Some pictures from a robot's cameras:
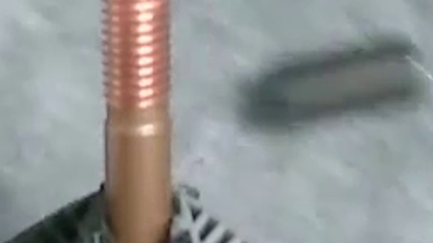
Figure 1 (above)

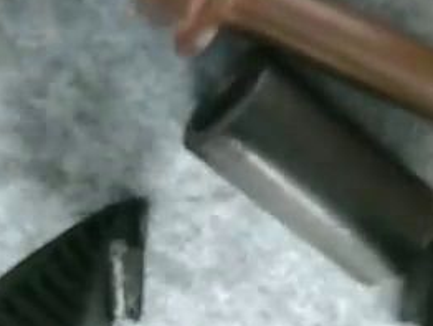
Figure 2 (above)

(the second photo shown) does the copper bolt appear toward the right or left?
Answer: Right
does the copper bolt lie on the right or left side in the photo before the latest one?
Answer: Left
